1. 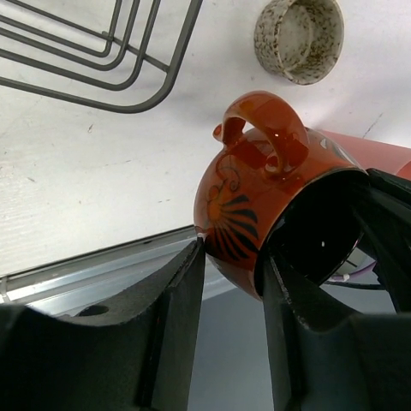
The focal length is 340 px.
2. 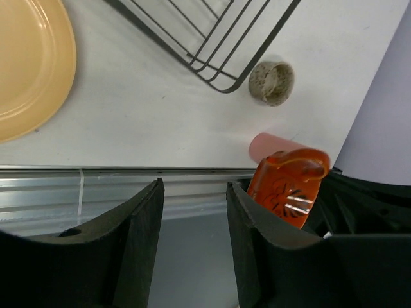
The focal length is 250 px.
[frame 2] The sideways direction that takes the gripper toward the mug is right.
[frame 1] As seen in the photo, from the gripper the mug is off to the right.
